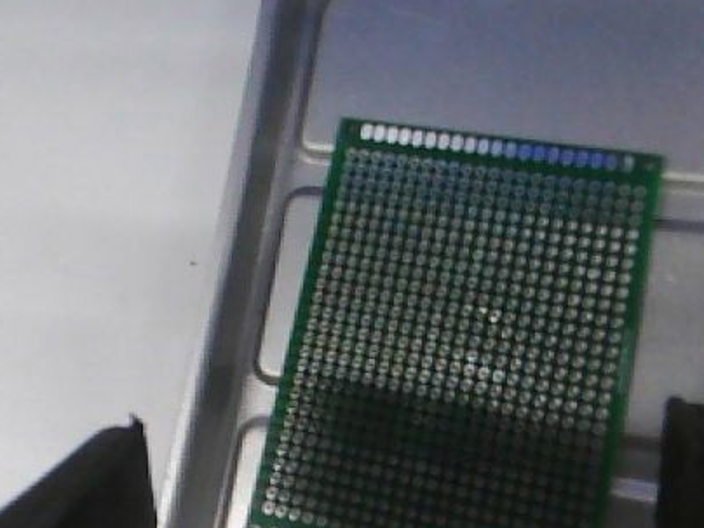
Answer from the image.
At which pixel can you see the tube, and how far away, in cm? I don't see a tube.
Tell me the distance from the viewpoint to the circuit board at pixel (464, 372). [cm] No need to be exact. 15 cm
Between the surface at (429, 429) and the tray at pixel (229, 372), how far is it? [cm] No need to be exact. 4 cm
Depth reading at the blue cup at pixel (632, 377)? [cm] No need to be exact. The camera can't see the blue cup from here.
